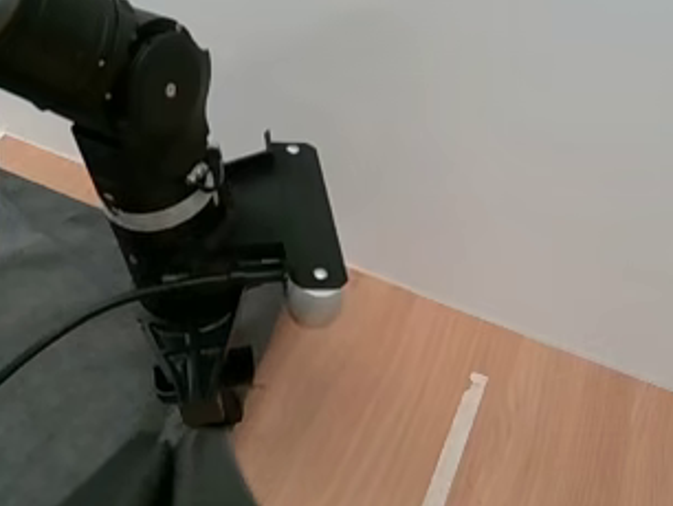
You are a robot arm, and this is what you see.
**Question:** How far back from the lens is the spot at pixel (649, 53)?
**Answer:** 49.3 cm.

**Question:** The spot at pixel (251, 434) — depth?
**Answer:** 51.9 cm.

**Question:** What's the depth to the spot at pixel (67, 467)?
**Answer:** 47.3 cm.

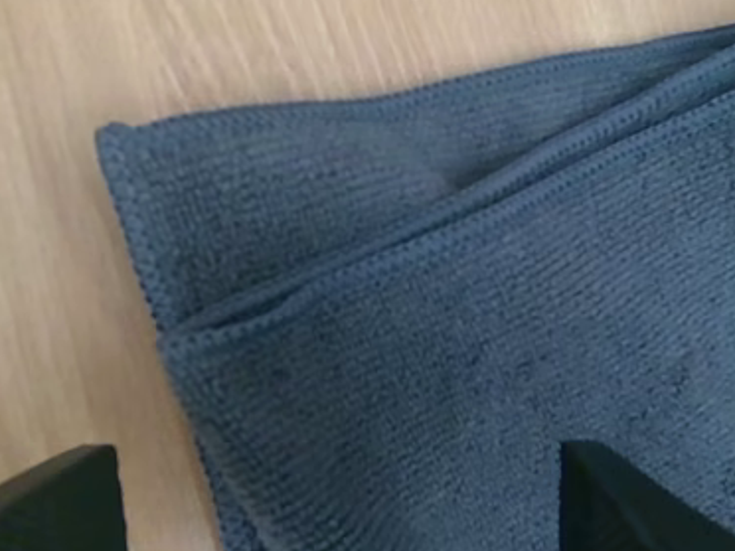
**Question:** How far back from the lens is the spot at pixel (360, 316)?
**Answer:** 14.9 cm.

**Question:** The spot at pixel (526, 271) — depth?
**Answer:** 16.1 cm.

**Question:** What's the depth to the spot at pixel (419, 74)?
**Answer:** 16.3 cm.

